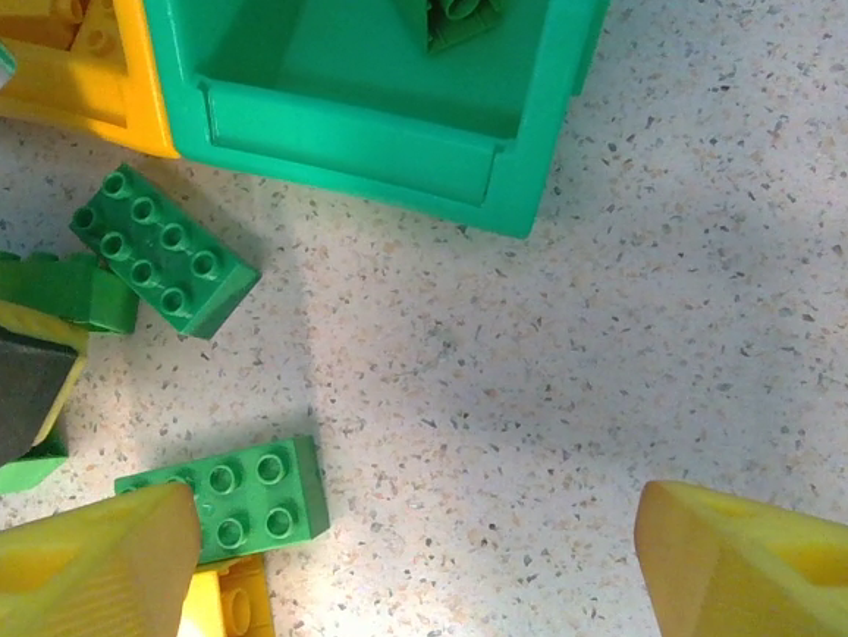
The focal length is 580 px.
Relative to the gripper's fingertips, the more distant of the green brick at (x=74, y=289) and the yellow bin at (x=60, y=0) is the yellow bin.
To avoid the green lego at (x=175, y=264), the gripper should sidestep right.
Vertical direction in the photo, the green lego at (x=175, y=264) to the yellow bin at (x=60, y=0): up.
